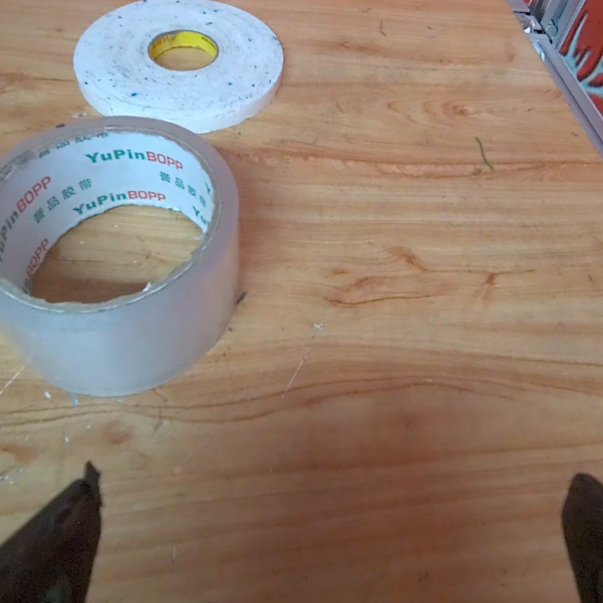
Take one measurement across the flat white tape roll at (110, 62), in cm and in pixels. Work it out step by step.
Actual size: about 12.7 cm
Opposite edges: (77, 42), (279, 80)
Apparent size = sqrt((279 - 77)^2 + (80 - 42)^2) = 206 px
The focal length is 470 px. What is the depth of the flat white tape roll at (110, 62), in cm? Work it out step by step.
Depth = focal length * actual size / apparent size = 470 * 12.7 / 206 = 29.0 cm
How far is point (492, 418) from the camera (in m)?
0.193
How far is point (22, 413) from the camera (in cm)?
16.9
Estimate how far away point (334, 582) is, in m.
0.152
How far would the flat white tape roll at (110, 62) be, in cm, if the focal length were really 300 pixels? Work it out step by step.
Depth = focal length * actual size / apparent size = 300 * 12.7 / 206 = 18.5 cm
